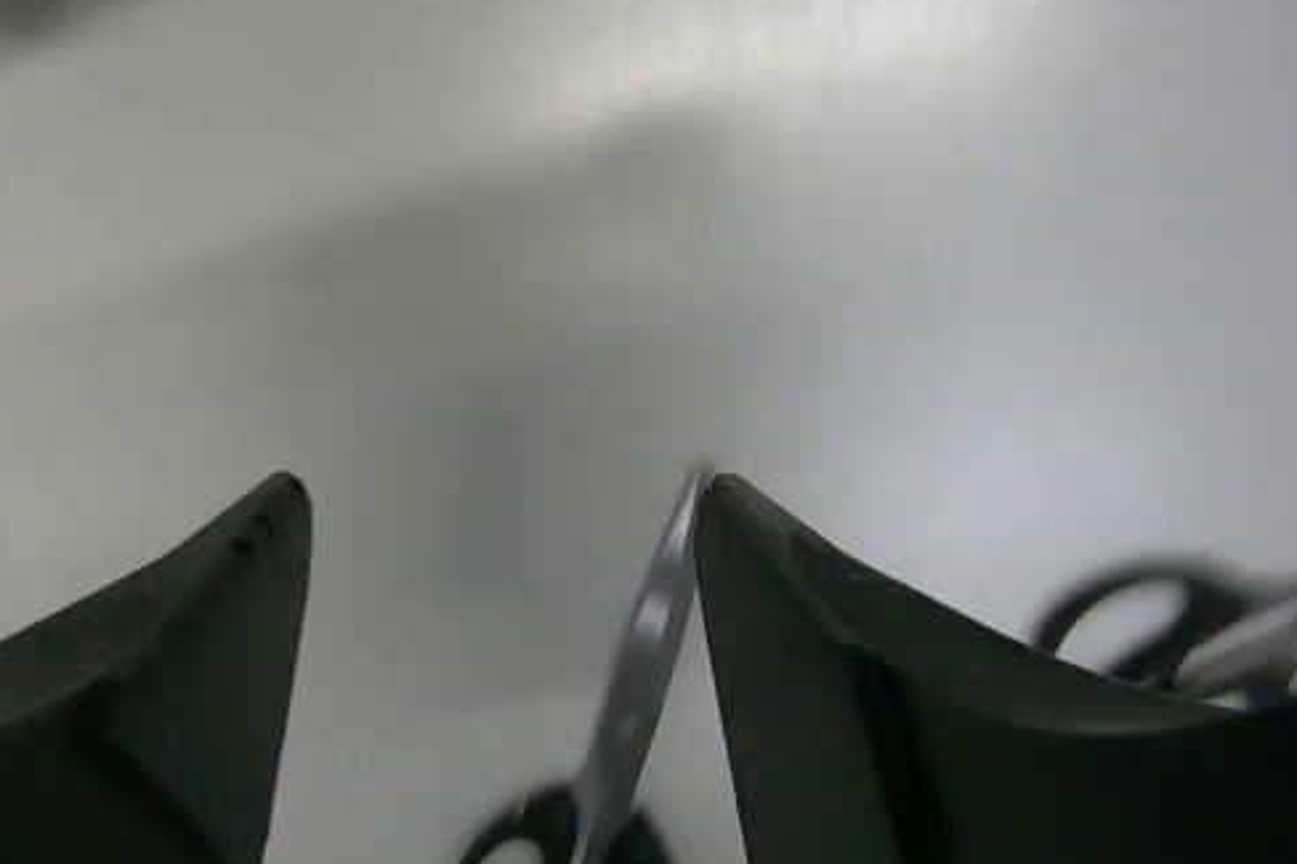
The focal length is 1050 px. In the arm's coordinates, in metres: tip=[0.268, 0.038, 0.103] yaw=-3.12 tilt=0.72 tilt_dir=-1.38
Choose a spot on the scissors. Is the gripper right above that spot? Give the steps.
Scissors: at (599, 844)
Spot straight below the gripper: (573, 368)
Error right in the picture ≈ 0.006 m
Error up in the picture ≈ -0.131 m
Picture right, in the arm's axes = (cos(yaw), sin(yaw)) = (cos(-3.12), sin(-3.12)) = (-1.000, -0.022)
Picture up, in the arm's axes = (-sin(yaw), cos(yaw)) = (0.022, -1.000)
Move = error right × picture right + error up × picture up = 0.006 × (-1.000, -0.022) + (-0.131) × (0.022, -1.000) = (-0.009, 0.131) m
New position = tip + move = (0.268, 0.038) + (-0.009, 0.131) = (0.259, 0.169) m
Distance to move = √((-0.009)² + 0.131²) = 0.131 m
Lined up (within 0.02 m)? 0.131 ≥ 0.02, so no
